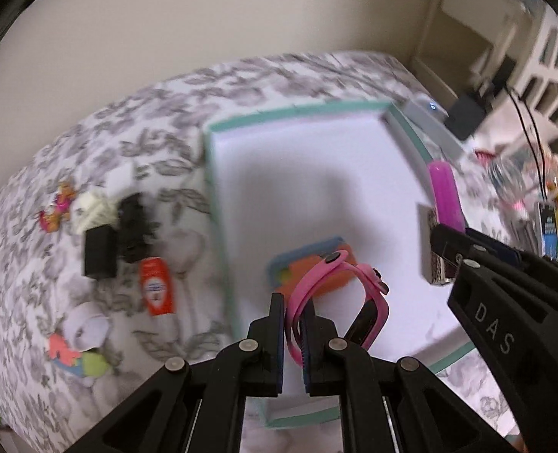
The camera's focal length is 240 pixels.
the spot at pixel x=280, y=104 camera distance = 288 millimetres
the black toy car near x=133, y=225 depth from viewpoint = 200 millimetres
measured depth of the orange bottle near x=156, y=287 = 178 millimetres
the black plug near x=100, y=249 distance from viewpoint = 186 millimetres
